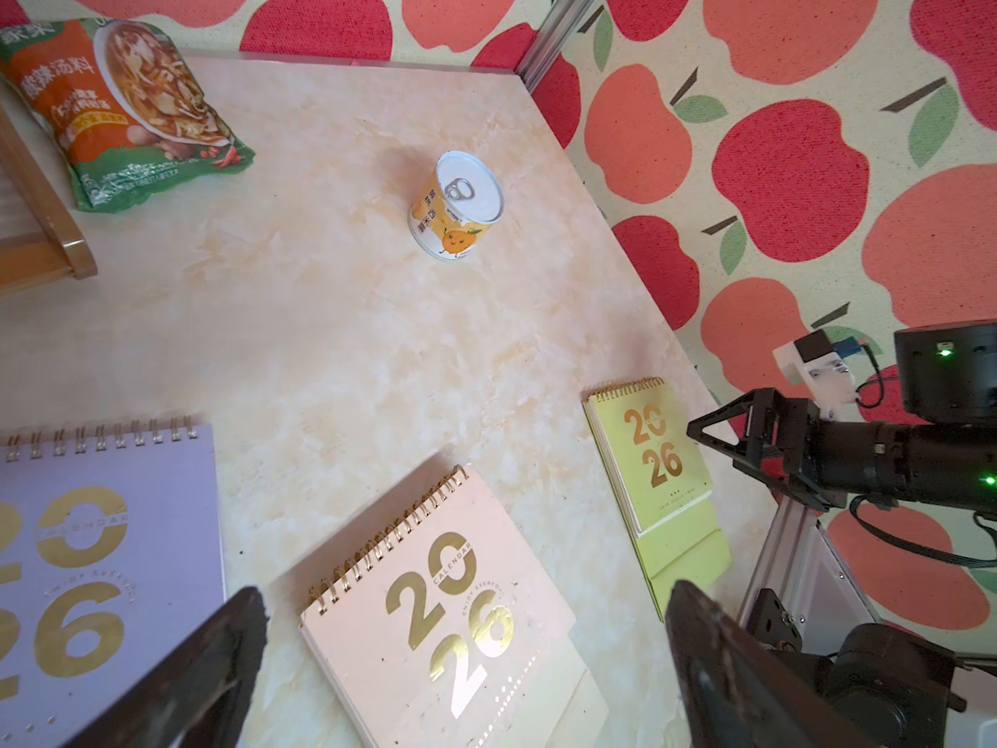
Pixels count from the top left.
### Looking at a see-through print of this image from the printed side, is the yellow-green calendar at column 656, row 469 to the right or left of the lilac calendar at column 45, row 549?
Right

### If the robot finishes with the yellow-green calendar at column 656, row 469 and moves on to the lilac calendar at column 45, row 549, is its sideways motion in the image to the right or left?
Left

